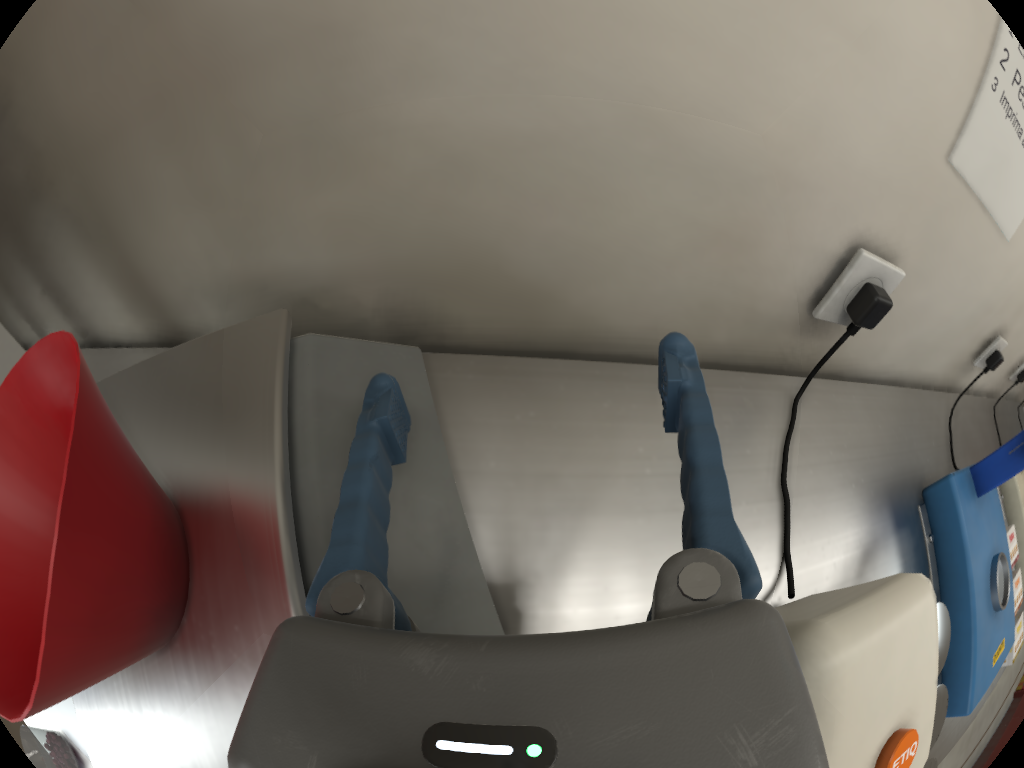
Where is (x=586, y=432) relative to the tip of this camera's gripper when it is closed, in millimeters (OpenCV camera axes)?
(53, 41, 117)

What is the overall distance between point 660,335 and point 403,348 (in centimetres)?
22.4

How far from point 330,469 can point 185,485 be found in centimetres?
9.0

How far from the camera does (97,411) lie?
0.235 feet

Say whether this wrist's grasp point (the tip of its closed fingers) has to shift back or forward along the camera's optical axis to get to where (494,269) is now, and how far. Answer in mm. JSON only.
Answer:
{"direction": "forward", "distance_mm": 85}

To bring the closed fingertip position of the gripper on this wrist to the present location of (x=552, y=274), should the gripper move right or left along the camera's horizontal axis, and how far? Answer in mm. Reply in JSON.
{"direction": "right", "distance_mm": 22}

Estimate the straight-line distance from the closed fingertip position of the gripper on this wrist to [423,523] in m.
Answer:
0.101

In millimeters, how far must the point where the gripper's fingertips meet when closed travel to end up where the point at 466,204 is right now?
125

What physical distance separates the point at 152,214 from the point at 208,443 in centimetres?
22.4

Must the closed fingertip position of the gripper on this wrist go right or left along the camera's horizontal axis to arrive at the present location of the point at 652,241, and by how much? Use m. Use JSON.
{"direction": "right", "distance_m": 0.091}

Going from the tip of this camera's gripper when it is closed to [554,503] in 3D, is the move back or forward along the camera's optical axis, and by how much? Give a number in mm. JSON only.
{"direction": "forward", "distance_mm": 83}

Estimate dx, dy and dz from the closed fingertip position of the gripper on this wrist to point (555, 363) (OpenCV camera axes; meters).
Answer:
(0.031, -0.017, 0.153)

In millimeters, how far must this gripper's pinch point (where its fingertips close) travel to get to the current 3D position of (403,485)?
97

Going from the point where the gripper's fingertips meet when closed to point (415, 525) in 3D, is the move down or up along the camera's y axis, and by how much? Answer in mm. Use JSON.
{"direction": "down", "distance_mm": 81}

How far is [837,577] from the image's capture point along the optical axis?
216 millimetres

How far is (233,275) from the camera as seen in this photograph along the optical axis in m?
0.252

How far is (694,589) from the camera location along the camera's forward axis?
58 millimetres

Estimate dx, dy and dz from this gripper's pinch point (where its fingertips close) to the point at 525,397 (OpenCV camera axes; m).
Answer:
(0.003, 0.013, 0.132)

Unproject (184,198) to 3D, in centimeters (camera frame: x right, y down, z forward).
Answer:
(-25.4, -14.4, 17.9)

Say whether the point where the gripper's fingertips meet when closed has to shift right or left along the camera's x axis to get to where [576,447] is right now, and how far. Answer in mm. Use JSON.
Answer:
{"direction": "right", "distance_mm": 43}
